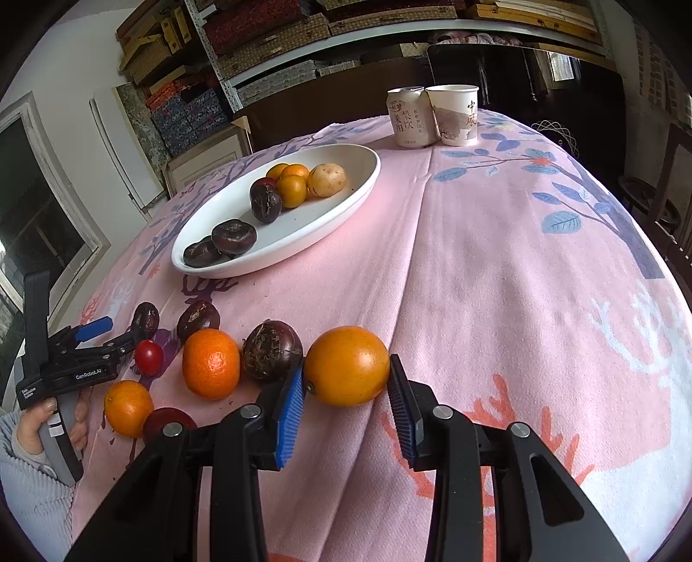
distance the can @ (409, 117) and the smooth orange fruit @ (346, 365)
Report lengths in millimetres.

About 341 mm apart.

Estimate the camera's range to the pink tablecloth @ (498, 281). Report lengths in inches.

5.7 in from the camera.

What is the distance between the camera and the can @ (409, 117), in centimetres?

I'd say 29.7 cm.

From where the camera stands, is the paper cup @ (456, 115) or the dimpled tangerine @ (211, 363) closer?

The dimpled tangerine, by the look of it.

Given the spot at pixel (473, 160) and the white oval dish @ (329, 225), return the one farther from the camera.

It would be the spot at pixel (473, 160).

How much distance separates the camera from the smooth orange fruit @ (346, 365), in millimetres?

Its depth is about 104 mm.

